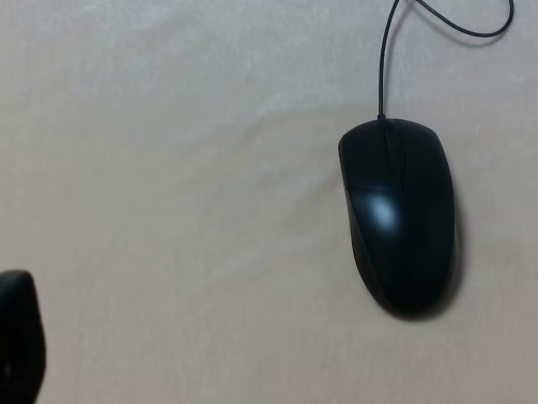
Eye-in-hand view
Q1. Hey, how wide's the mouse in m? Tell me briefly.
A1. I'd estimate 0.055m.

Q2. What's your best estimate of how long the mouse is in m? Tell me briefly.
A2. Approximately 0.109m.

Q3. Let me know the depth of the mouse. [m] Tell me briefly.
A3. Approximately 0.348m.

